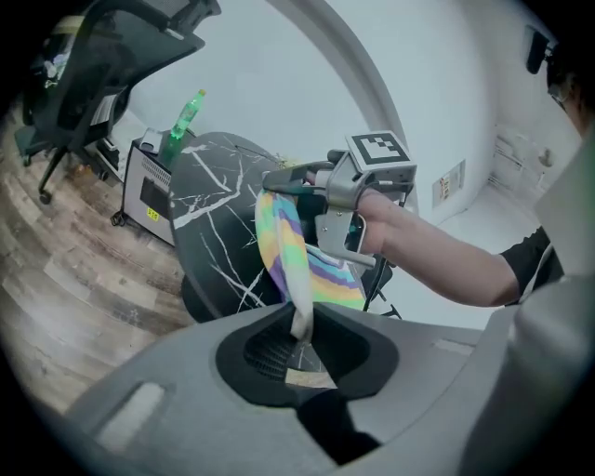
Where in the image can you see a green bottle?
[180,116]

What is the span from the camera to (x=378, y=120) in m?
0.766

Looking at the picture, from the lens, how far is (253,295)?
15.7cm

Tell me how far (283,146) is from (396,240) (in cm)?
94.7

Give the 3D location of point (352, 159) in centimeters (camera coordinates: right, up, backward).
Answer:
(5.2, 7.4, -12.6)

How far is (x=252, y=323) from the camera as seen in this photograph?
7.1 cm

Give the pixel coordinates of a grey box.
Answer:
(149, 191)

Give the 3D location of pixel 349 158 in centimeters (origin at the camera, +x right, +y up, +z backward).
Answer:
(5.0, 7.7, -13.0)

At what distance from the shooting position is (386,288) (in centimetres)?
163.1

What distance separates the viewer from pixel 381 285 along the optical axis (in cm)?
158.4

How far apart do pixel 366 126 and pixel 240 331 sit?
1.202 meters

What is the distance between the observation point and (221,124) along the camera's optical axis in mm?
666

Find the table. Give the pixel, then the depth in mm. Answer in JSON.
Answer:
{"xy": [209, 213], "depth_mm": 167}

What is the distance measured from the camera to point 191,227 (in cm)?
13.6

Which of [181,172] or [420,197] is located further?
[420,197]

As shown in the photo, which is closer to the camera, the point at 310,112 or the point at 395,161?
the point at 395,161

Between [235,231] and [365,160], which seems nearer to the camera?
[365,160]

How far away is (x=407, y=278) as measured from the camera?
4.974 feet

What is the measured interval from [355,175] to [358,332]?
12.5cm

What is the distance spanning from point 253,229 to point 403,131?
1133 millimetres
